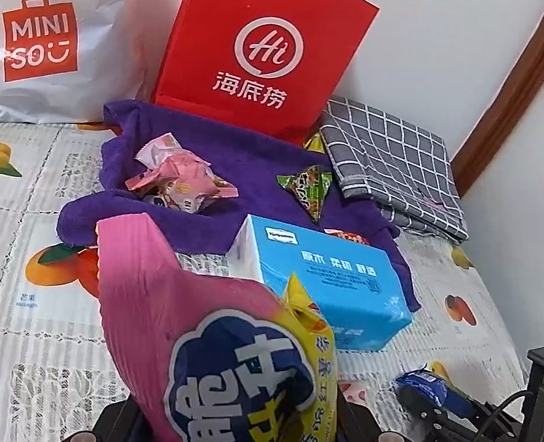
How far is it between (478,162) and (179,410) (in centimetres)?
87.9

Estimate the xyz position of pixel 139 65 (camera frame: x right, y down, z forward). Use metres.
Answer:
(-0.161, -0.205, 0.401)

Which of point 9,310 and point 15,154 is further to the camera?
point 15,154

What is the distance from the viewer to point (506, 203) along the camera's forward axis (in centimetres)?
68.7

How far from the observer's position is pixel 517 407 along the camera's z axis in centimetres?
35.4

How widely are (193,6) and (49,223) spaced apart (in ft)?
0.936

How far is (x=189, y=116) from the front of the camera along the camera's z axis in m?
0.437

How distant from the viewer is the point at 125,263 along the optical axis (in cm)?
8.5

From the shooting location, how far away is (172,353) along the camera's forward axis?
7.3 cm

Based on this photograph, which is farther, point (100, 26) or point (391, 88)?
point (391, 88)

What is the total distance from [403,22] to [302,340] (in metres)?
0.654

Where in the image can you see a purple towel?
[231, 165]

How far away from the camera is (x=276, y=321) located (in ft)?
0.256

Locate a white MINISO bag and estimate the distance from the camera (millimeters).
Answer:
(41, 15), 271 millimeters

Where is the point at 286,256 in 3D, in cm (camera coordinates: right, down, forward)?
(1.1, 2.7, 27.0)

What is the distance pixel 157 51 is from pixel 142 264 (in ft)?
1.652

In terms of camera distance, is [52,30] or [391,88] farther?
[391,88]

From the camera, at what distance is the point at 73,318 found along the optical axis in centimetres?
21.2

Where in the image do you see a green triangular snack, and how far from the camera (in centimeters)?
[309, 188], 42.2 centimeters

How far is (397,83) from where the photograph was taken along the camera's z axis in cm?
62.8

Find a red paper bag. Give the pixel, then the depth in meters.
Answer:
[265,38], 0.397 meters
